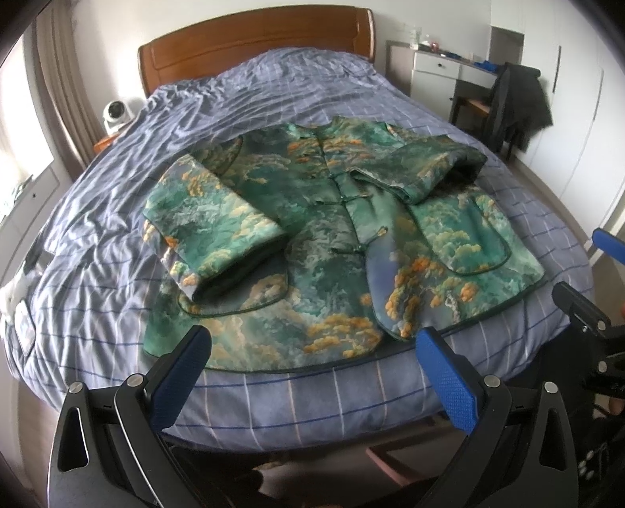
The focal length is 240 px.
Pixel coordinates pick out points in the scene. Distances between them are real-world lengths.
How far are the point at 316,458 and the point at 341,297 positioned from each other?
24.47 inches

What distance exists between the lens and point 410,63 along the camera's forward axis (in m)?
1.27

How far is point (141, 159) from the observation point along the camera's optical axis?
2.000 feet

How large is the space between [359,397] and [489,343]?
0.595ft

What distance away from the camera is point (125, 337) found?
245 millimetres

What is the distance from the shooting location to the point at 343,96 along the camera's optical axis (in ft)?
2.87

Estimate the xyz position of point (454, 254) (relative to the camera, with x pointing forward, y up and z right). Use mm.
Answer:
(272, 0, 178)

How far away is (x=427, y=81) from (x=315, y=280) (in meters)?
1.87

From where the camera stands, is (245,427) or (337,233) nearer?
(245,427)

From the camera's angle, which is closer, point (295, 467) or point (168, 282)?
point (168, 282)

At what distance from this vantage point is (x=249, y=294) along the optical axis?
260mm

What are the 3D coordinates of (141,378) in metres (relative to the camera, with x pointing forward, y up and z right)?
(0.064, -0.044, -0.062)

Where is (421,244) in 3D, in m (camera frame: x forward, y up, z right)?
(0.294, 0.013, 0.140)

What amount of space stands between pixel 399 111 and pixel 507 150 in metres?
1.74

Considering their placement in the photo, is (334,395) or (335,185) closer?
(334,395)

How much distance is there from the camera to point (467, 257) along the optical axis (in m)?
0.27

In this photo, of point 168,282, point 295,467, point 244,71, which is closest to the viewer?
point 168,282

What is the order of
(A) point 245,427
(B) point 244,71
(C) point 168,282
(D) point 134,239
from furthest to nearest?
(B) point 244,71
(D) point 134,239
(C) point 168,282
(A) point 245,427

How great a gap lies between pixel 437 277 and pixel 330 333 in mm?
140

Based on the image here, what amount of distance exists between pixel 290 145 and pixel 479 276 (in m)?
0.46

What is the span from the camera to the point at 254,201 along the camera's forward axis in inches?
14.61

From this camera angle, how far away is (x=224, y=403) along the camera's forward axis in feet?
0.73

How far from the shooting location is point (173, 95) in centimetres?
111.1
